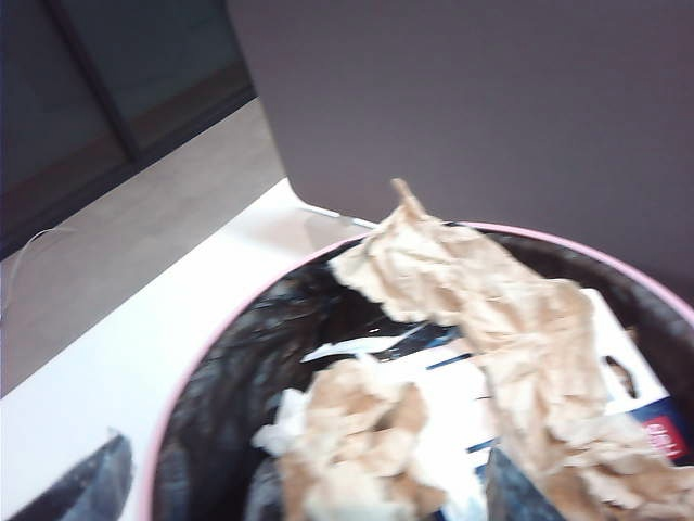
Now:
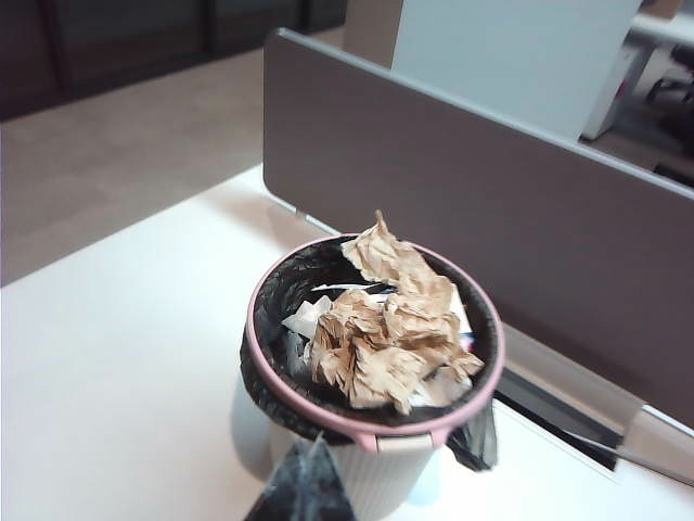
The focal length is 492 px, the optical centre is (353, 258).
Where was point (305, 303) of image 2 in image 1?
[289, 394]
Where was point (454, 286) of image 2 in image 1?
[594, 293]
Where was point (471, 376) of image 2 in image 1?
out of view
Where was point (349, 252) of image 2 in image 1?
[354, 272]
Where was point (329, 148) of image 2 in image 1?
[347, 116]
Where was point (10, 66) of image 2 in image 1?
[80, 150]
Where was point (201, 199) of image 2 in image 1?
[225, 231]
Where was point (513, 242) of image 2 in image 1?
[680, 170]
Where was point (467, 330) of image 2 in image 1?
[656, 394]
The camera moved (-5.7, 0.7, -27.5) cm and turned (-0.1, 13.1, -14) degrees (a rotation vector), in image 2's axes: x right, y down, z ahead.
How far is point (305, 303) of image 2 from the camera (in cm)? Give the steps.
Match in image 1: (289, 394)
Lens distortion: small
Without the rotation = (289, 394) rotated by (0.1, -13.1, 14) degrees = (136, 367)
Disparity in x = 136 - 305 = -169 px
Pixels from centre = 136 - 353 = -217 px
Depth = (focal length × move right - pixels from centre × move ahead) / disparity = (492 × (-5.7) - (-217) × (-27.5)) / (-169) = (-2804.4 - 5967.5) / (-169) = -8771.9 / (-169) = 51.9 cm
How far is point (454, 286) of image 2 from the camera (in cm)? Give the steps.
Match in image 1: (594, 293)
Lens distortion: small
Without the rotation = (594, 293) rotated by (0.1, -13.1, 14) degrees = (454, 329)
Disparity in y = 329 - 286 = 43 px
Pixels from centre = 329 - 258 = 71 px
Depth = (focal length × move down - pixels from centre × move ahead) / disparity = (492 × 0.7 - 71 × (-27.5)) / 43 = (344.4 - (-1952.5)) / 43 = 2296.9 / 43 = 53.4 cm
